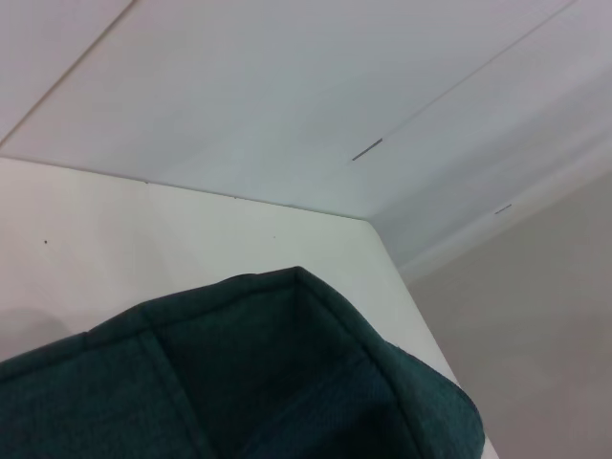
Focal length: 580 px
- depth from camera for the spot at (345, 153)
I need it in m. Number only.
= 0.647
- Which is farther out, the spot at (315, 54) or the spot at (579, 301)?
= spot at (579, 301)
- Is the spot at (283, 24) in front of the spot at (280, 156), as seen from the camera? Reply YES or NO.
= YES.
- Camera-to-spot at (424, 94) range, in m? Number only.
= 0.590
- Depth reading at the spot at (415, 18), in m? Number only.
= 0.461
